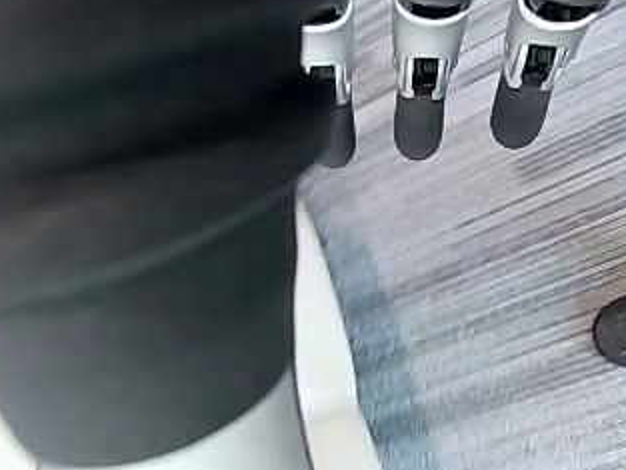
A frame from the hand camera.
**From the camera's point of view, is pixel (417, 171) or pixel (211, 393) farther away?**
Of pixel (211, 393) and pixel (417, 171), the one with the larger depth is pixel (417, 171).

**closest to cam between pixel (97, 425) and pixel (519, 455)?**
Between pixel (97, 425) and pixel (519, 455), the lens is nearest to pixel (97, 425).

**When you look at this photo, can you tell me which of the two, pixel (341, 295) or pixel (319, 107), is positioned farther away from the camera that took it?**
Between pixel (341, 295) and pixel (319, 107), the object deeper in the scene is pixel (341, 295).

